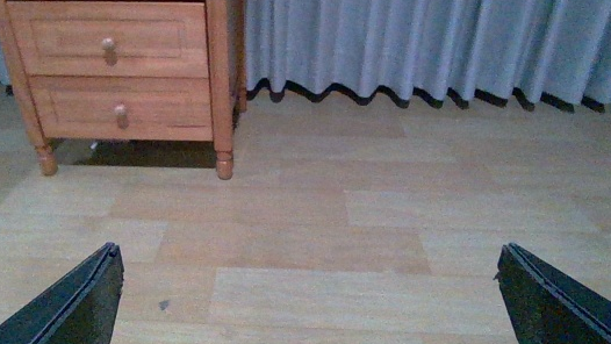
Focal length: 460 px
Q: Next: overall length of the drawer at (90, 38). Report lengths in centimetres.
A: Best guess, 37.3 centimeters.
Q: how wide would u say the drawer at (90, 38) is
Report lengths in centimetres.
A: About 14.2 centimeters.
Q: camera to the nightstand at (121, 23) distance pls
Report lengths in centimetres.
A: Looks like 86.7 centimeters.
